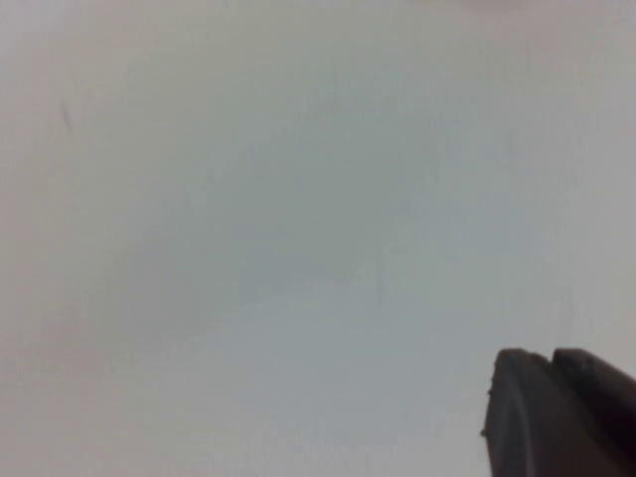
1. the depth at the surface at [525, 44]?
45.6cm
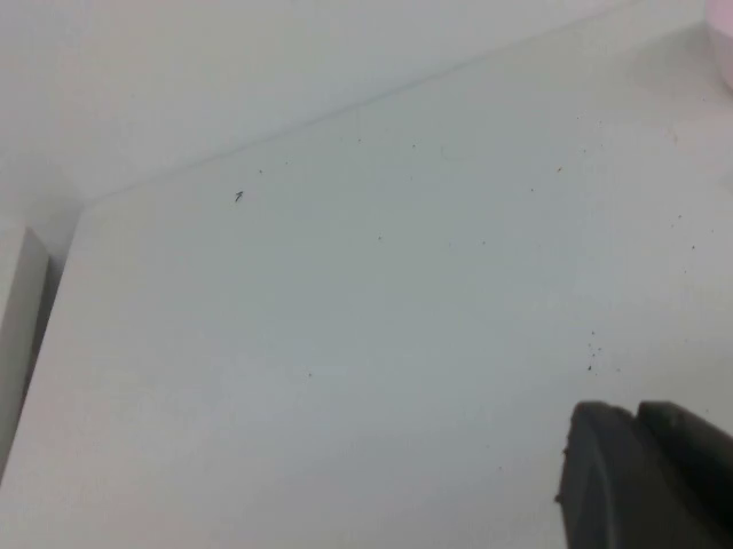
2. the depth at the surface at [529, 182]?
44.0cm
